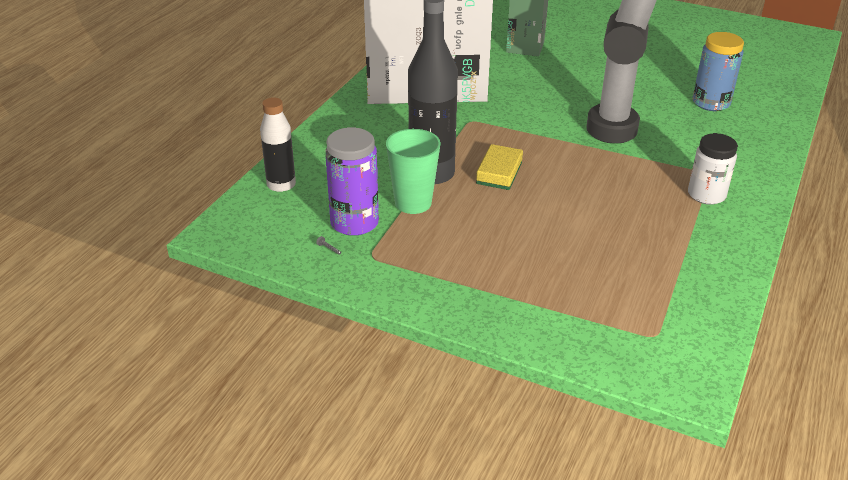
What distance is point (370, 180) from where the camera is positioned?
1.347 m

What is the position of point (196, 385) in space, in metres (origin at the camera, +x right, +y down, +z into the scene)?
(-0.583, 0.373, 2.384)

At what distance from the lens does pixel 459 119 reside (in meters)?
1.665

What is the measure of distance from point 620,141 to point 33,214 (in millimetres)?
2074

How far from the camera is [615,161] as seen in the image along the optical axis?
5.110 feet

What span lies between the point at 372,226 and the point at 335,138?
0.150 meters

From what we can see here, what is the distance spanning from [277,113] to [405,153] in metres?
0.204

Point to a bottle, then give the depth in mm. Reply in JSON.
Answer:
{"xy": [434, 89], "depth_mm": 1394}

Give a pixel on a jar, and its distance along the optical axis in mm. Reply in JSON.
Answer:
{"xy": [352, 181], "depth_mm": 1332}

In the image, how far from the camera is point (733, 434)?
2268 mm

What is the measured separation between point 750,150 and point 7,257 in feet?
7.116

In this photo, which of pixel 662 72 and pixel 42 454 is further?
pixel 42 454

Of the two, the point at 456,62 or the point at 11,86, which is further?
the point at 11,86

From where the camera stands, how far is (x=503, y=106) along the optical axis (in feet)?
5.583

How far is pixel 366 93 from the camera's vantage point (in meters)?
1.736

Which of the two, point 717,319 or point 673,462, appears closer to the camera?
point 717,319

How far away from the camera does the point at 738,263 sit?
4.447 feet

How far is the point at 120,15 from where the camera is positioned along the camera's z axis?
407.8 cm

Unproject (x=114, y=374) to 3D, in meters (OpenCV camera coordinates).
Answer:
(-0.802, 0.349, 2.412)
